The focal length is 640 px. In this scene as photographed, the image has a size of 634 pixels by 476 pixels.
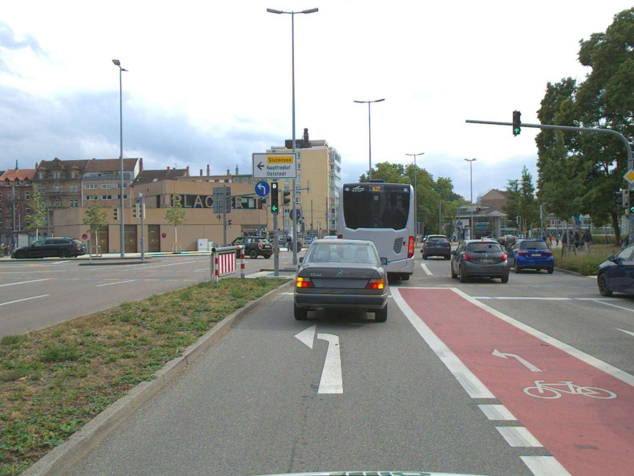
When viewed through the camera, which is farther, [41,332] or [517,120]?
[517,120]

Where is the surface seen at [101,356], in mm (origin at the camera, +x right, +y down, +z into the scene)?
(-2466, 1285, 7457)

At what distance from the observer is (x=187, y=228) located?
237ft

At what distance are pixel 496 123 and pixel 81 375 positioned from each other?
20.1 metres

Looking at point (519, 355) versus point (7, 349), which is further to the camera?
point (519, 355)

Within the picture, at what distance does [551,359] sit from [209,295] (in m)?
8.72

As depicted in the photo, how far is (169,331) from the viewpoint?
9225 mm

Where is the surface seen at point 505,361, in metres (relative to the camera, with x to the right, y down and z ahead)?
(2.35, 1.47, 7.89)

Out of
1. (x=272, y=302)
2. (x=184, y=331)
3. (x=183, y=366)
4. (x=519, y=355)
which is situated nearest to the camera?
(x=183, y=366)

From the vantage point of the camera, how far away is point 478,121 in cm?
2364

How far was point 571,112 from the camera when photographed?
56.0 meters

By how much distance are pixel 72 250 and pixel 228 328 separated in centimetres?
3829

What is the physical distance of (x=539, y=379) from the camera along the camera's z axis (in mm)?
6954

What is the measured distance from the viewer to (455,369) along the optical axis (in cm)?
750

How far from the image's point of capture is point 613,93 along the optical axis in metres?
51.2

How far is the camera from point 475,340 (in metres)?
9.54

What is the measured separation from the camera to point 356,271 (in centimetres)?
1043

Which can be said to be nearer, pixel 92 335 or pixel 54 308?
pixel 92 335

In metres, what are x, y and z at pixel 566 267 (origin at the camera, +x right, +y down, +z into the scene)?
(12.04, 1.37, 30.32)

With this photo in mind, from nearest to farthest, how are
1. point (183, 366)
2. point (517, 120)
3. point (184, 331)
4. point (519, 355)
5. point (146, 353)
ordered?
point (183, 366) → point (146, 353) → point (519, 355) → point (184, 331) → point (517, 120)

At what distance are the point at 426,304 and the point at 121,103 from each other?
1345 inches

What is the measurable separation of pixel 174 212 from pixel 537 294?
50.4m

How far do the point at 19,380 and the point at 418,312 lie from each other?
8375 mm
